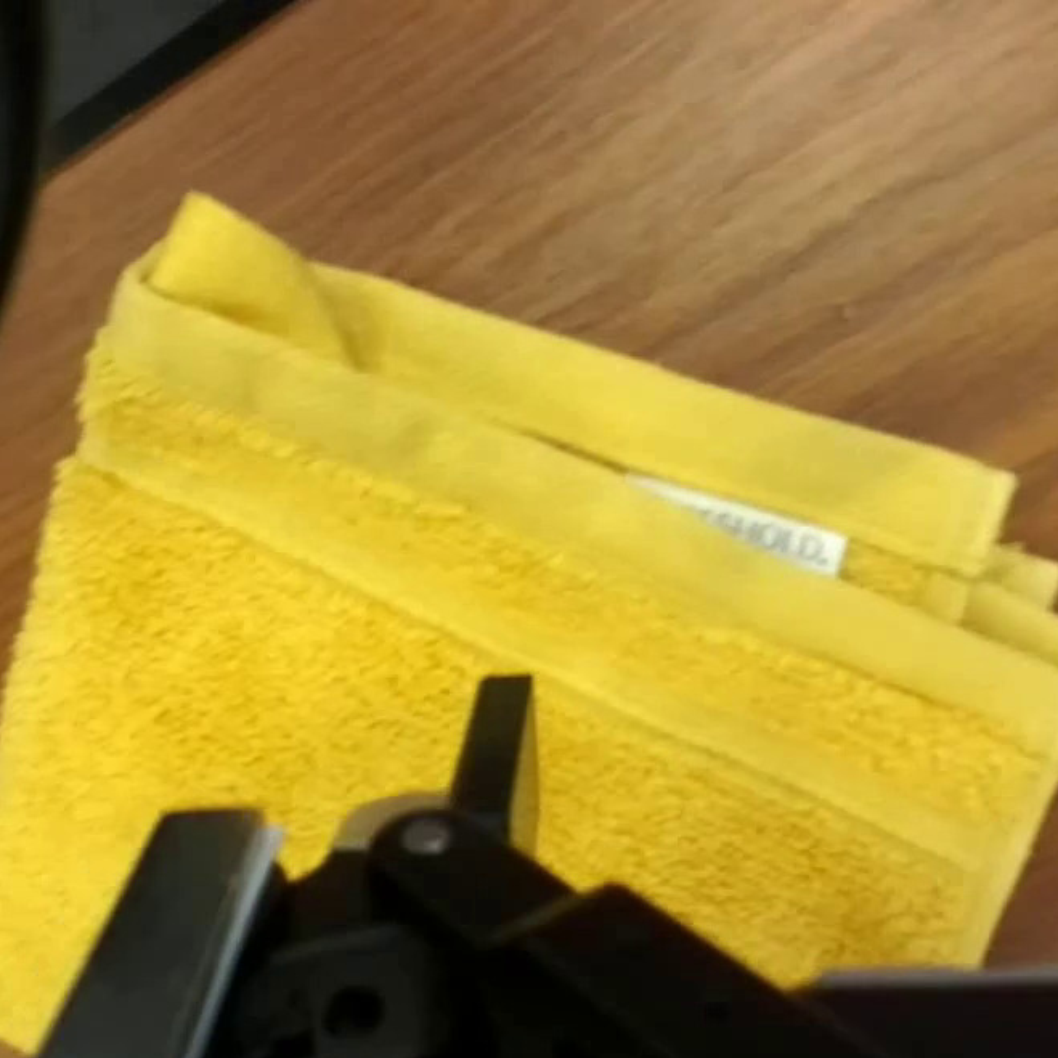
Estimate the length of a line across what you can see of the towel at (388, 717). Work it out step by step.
True size: about 17.8 cm
Endpoints: (30, 595), (994, 924)
Size in the image = sqrt((994 - 30)^2 + (924 - 595)^2) = 1019 px
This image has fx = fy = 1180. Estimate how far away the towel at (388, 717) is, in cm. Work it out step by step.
Depth = focal length * true size / size in the image = 1180 * 17.8 / 1019 = 20.6 cm
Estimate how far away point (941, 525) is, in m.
0.19
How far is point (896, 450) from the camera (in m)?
0.19
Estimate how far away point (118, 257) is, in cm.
23.9
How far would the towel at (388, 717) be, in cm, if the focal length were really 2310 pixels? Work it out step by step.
Depth = focal length * true size / size in the image = 2310 * 17.8 / 1019 = 40.4 cm
